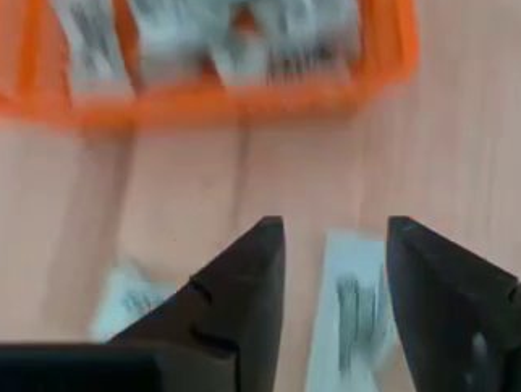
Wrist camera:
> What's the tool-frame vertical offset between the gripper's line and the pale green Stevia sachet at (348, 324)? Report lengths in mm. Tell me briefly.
Estimate: 67 mm down.
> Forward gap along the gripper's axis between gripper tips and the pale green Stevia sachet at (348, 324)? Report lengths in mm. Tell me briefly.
Roughly 56 mm ahead of the tips.
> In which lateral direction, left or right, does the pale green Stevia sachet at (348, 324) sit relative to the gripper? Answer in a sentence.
Pretty sure it's right.
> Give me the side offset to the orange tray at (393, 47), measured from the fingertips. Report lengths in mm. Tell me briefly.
Should be 23 mm right.
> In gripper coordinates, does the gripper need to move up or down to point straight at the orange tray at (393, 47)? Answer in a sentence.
It's up.
